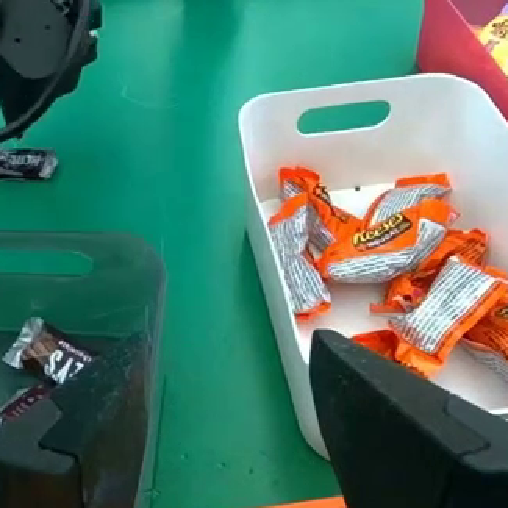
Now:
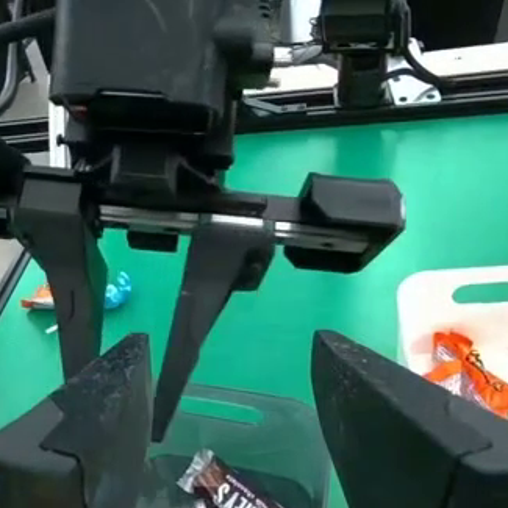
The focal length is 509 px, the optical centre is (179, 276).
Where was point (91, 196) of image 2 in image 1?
moved
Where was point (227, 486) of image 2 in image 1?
[60, 353]
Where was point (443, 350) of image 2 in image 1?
[289, 187]
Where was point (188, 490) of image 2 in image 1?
[16, 365]
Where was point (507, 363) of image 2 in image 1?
[352, 199]
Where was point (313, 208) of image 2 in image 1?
moved
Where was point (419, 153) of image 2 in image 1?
[266, 5]
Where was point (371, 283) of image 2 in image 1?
[219, 134]
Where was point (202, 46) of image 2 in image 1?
out of view
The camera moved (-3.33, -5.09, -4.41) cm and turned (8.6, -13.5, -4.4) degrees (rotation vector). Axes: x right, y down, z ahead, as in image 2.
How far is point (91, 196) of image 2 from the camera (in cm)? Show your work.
Match in image 1: it moved, so can't triangulate
Estimated depth ≈ 18.8 cm
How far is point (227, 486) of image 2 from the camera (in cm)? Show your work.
Match in image 1: (60, 353)
Lens distortion: small
Corrected for the turn = (60, 353) rotated by (-8.6, 13.5, 4.4) degrees = (172, 426)
Shift in y = 426 − 486 = -60 px
Pixels from centre = 426 − 276 = 150 px
Depth = (focal length × move down − pixels from centre × move ahead) / shift = (509 × (-5.09) − 150 × (-4.41)) / (-60) = (-2590.81 − (-661.5)) / (-60) = -1929.31 / (-60) = 32.2 cm
